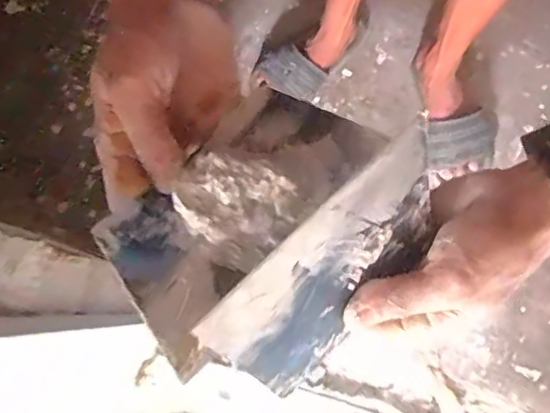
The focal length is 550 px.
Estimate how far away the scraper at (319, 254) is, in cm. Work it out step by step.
Edges: (420, 127), (201, 348)
True span ≈ 15.6 cm
Span in the image = sqrt((420 - 201)^2 + (348 - 127)^2) = 311 px
Depth = focal length * true span / span in the image = 550 * 15.6 / 311 = 27.6 cm
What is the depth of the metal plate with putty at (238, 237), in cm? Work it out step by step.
Edges: (383, 135), (183, 381)
True span ≈ 15.8 cm
Span in the image = sqrt((383 - 183)^2 + (381 - 135)^2) = 317 px
Depth = focal length * true span / span in the image = 550 * 15.8 / 317 = 27.4 cm
